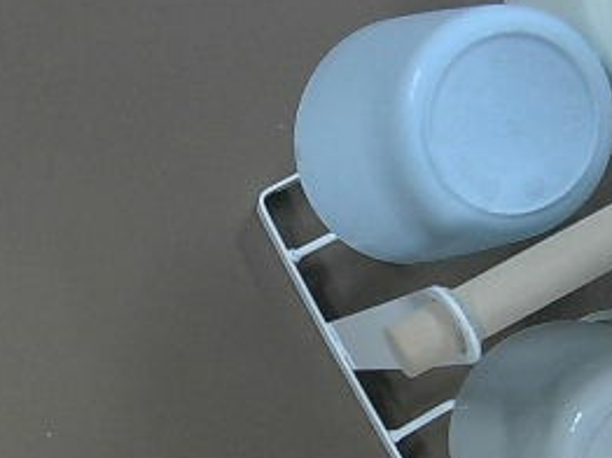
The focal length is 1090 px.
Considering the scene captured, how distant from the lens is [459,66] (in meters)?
0.26

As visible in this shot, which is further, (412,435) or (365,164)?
(412,435)

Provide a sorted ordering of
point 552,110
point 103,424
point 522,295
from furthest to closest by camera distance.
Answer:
point 103,424 > point 552,110 > point 522,295

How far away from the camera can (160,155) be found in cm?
41.7

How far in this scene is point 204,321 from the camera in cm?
41.0

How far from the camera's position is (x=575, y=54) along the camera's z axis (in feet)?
0.88

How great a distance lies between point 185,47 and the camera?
0.42m

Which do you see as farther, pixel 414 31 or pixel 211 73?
pixel 211 73

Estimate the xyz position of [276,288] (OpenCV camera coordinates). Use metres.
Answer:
(-0.011, 0.023, 0.415)

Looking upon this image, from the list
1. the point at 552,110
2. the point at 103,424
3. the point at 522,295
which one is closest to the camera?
the point at 522,295

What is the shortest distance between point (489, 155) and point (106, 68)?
20.0cm

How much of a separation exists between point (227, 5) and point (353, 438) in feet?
0.57

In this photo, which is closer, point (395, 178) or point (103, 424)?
point (395, 178)

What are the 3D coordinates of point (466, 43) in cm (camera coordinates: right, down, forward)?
(3.8, -4.3, 26.4)

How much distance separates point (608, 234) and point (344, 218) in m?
0.09

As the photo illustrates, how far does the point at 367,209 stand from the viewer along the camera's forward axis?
0.972 ft

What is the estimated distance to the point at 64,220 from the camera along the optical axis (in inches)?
16.10

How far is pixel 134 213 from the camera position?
0.41 m

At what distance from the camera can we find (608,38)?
11.01 inches

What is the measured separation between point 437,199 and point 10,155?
8.10 inches

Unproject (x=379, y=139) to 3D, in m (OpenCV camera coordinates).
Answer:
(0.018, -0.022, 0.275)

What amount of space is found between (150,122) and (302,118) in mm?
103

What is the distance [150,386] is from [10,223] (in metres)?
0.08
